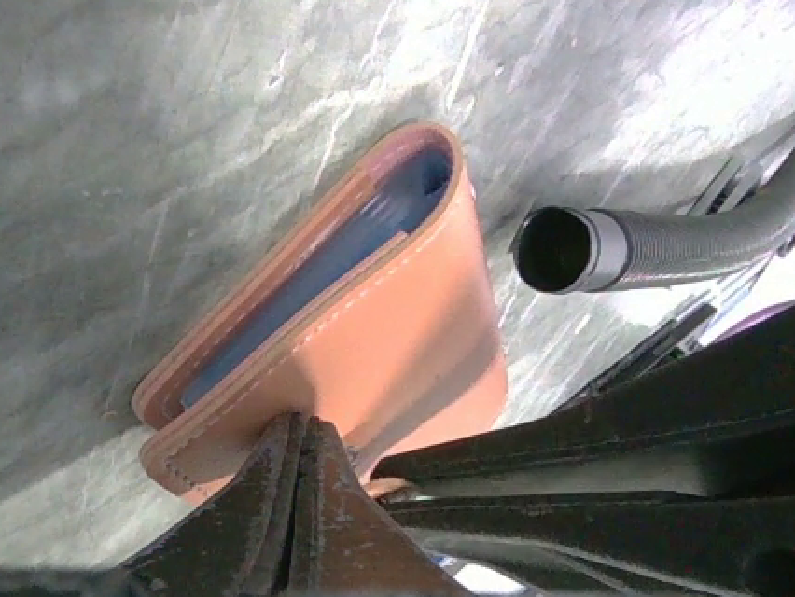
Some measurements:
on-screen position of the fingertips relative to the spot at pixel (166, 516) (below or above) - above
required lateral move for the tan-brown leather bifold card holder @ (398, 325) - right
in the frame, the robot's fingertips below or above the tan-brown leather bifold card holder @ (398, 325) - below
